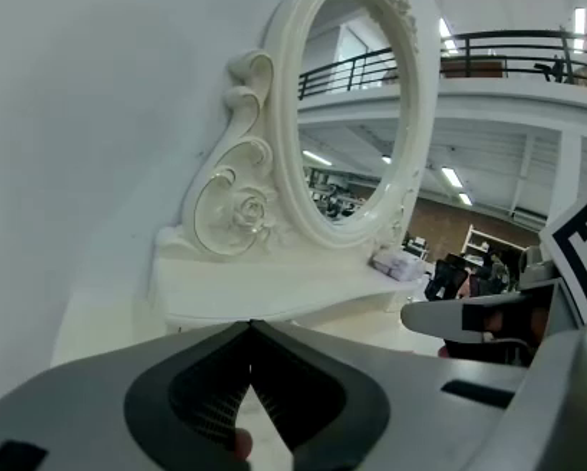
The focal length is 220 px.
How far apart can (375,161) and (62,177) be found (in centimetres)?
511.0

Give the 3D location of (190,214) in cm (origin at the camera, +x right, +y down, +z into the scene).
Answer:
(-14.3, -2.8, 27.8)

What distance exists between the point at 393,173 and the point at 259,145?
0.48 meters

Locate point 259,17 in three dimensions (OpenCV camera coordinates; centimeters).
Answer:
(-4.0, -36.1, 25.7)

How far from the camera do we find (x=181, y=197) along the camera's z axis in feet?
0.95

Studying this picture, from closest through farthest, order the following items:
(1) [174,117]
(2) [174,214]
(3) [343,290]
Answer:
1. (1) [174,117]
2. (2) [174,214]
3. (3) [343,290]

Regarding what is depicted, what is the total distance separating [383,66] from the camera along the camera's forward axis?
11.379ft

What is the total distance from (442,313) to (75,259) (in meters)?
0.42

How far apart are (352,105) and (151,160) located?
3.93m

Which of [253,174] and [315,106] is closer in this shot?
[253,174]

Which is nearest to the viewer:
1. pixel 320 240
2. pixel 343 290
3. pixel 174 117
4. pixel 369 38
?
pixel 174 117

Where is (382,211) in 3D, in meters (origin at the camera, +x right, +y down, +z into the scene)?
(0.248, -0.062, 0.598)

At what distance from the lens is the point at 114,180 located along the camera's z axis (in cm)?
22.4

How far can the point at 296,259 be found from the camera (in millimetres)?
443

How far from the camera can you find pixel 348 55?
371.7 centimetres

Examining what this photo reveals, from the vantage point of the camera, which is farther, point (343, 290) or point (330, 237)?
point (330, 237)

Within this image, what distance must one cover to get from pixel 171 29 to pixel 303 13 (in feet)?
0.71

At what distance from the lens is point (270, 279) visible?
0.34 meters

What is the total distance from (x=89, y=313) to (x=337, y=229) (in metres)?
0.48

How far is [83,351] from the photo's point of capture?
6.54 inches

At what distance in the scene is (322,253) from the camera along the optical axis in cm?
48.8

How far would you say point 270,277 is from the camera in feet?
1.15

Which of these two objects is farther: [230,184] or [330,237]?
[330,237]
